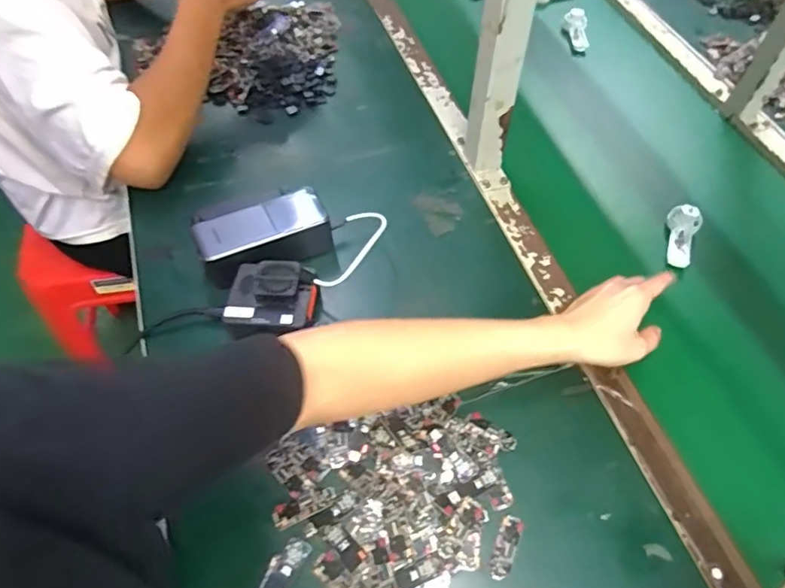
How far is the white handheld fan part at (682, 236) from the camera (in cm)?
64.6
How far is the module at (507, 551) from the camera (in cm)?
43.2
